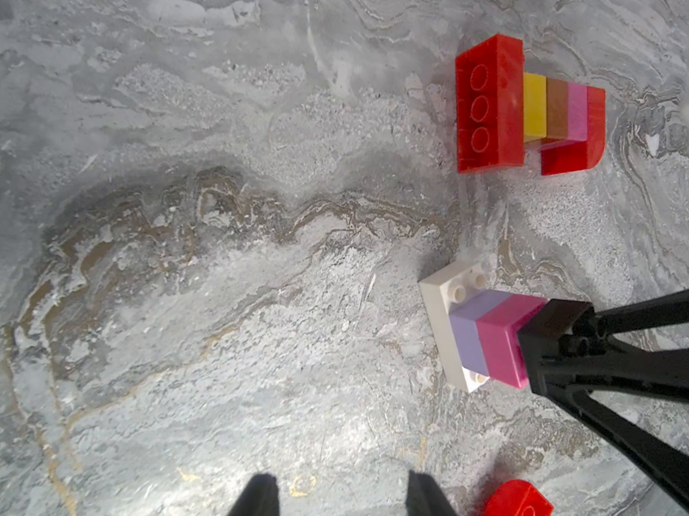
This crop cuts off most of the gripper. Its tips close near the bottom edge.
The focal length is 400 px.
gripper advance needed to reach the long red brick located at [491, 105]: 170 millimetres.
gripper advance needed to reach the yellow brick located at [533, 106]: 175 millimetres.
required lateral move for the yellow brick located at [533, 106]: Right.
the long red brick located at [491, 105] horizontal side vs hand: Right.
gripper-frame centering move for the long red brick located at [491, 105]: Right by 79 millimetres, up by 65 millimetres.
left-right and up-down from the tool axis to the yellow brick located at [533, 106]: Right by 105 millimetres, up by 63 millimetres.
